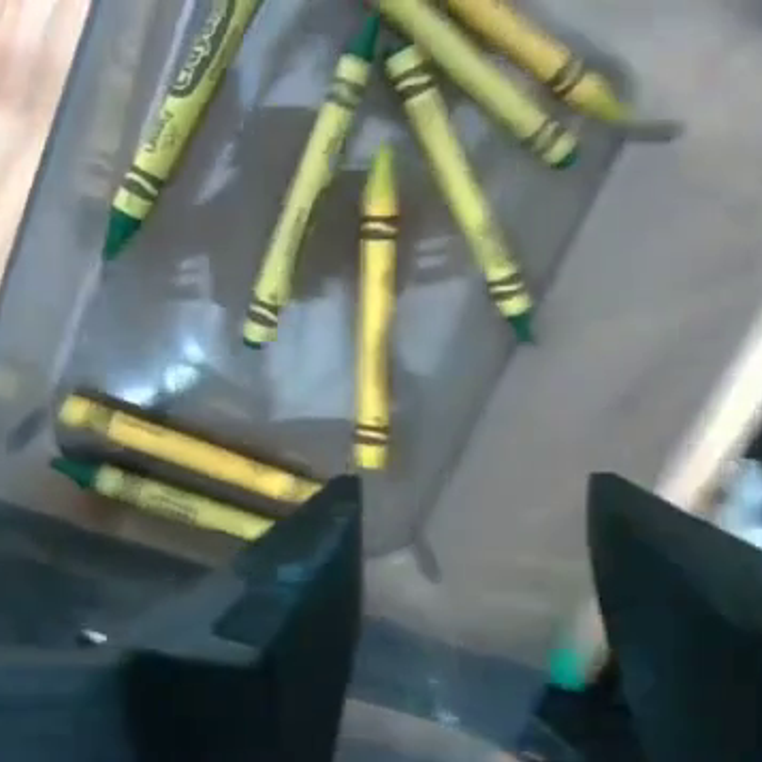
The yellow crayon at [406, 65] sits 13 cm from the gripper's fingertips.
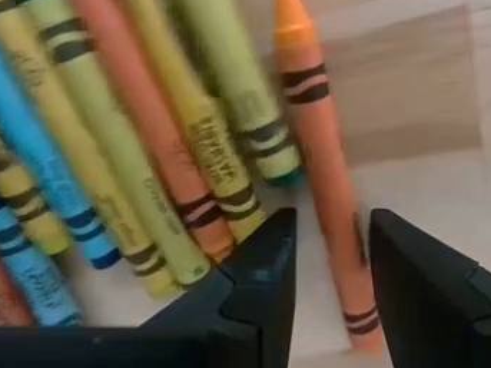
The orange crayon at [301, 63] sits 4 cm from the gripper's fingertips.
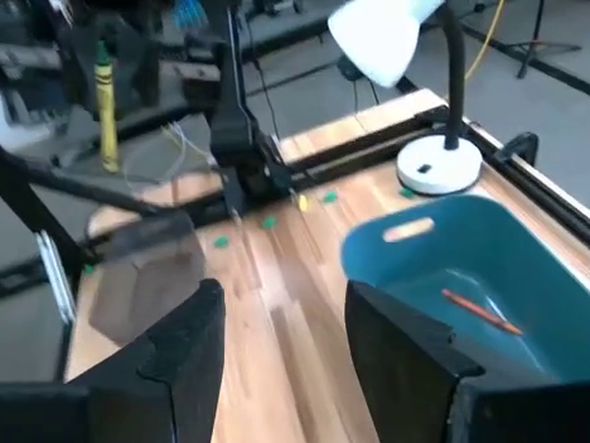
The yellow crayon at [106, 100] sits 22 cm from the gripper's fingertips.
